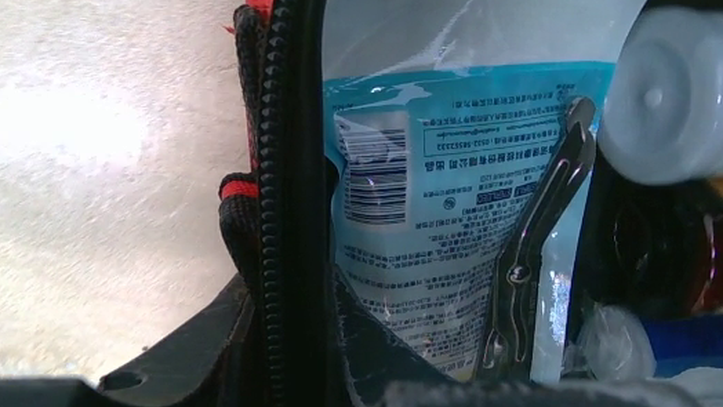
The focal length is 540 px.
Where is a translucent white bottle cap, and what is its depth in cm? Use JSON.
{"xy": [676, 100], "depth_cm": 14.5}
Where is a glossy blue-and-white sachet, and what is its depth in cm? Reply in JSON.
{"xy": [456, 189], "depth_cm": 14.4}
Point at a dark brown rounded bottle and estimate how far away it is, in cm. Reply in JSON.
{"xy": [662, 244], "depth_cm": 15.9}
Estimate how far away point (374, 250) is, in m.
0.143
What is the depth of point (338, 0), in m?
0.124
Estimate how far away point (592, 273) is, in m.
0.177
